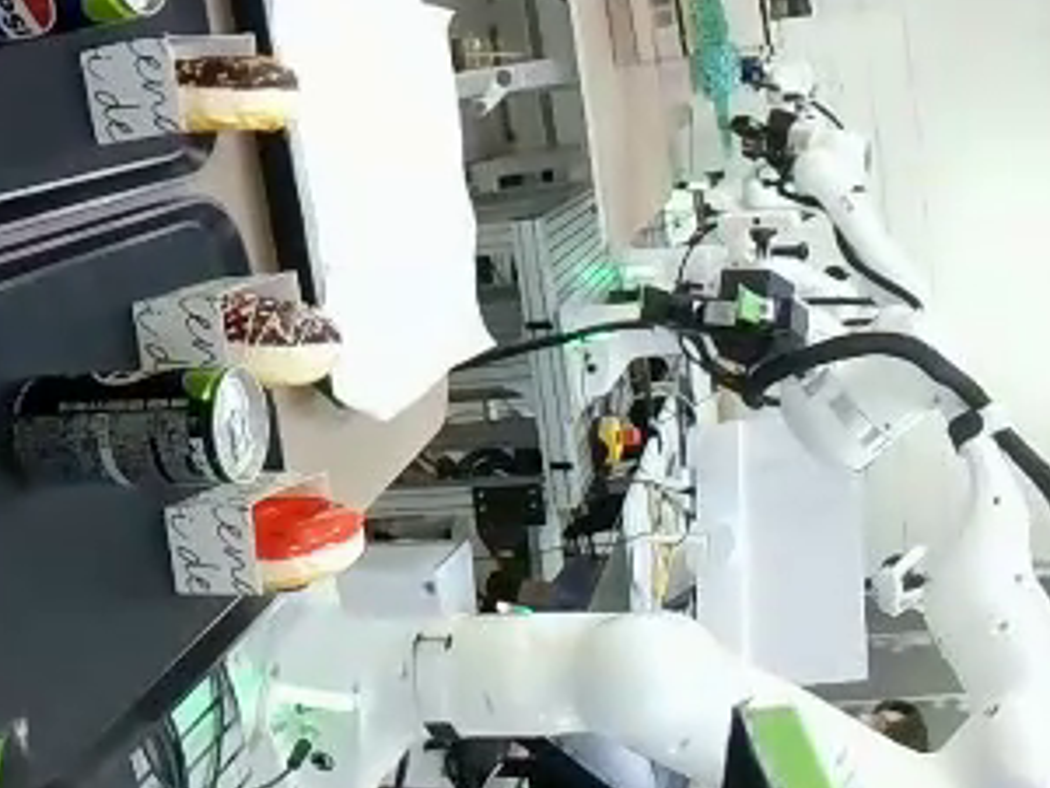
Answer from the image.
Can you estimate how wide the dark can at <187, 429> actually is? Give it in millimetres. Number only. 49
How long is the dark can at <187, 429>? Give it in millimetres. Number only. 117
